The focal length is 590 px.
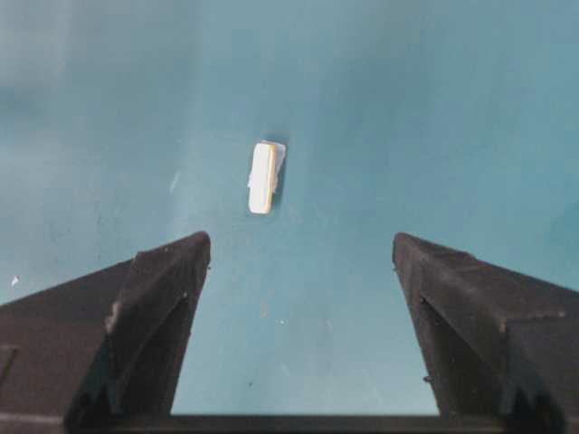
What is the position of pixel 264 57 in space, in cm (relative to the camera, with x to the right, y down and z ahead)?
(-0.7, -5.7, 20.1)

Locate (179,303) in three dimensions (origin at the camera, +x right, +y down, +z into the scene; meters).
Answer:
(-0.025, 0.018, 0.136)

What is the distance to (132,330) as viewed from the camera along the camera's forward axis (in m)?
0.105

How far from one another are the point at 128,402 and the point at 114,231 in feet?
0.348

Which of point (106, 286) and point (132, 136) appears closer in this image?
point (106, 286)

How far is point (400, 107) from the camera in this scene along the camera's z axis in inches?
8.04

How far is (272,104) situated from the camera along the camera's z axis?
8.02 inches

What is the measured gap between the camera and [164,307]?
0.123 metres

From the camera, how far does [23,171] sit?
0.679ft

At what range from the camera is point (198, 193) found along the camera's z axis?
8.22 inches

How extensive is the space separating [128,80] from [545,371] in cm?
16.7

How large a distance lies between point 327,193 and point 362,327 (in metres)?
0.052

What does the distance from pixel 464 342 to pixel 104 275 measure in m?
0.075

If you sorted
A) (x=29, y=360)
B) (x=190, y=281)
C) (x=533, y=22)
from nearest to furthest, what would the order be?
(x=29, y=360)
(x=190, y=281)
(x=533, y=22)

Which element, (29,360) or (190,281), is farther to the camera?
(190,281)

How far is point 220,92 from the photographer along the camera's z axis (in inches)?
8.00

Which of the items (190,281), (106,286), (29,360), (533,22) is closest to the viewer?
(29,360)

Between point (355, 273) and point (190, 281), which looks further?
point (355, 273)

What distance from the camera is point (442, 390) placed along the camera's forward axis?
0.123 meters

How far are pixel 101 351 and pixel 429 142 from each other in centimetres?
14.8

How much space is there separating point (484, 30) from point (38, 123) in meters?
0.157

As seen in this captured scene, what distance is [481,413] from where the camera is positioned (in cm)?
11.3

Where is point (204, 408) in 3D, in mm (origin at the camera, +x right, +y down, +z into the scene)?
(-31, 69, 222)
